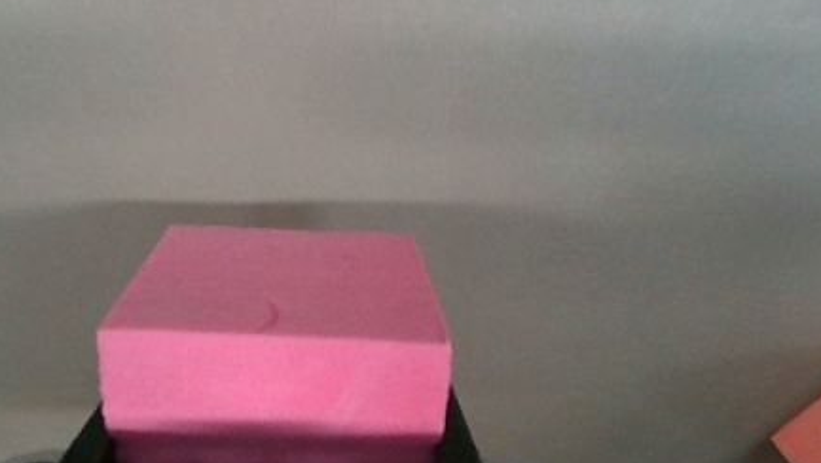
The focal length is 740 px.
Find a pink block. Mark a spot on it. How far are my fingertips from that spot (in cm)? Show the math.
Where the fingertips would meet: at (284, 438), depth ≈ 16.4 cm
Pink block: at (275, 361), depth ≈ 12.7 cm
Forward = object depth − fingertip depth = 12.7 − 16.4 = -3.7 cm
Right of the fingertips ≈ 0.1 cm
Down from the fingertips ≈ -2.7 cm
Straight-line distance = √(forward² + right² + down²) = √((-3.7)² + 0.1² + (-2.7)²) = 4.6 cm
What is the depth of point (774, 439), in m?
0.269
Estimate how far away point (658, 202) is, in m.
0.242
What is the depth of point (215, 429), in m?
0.130
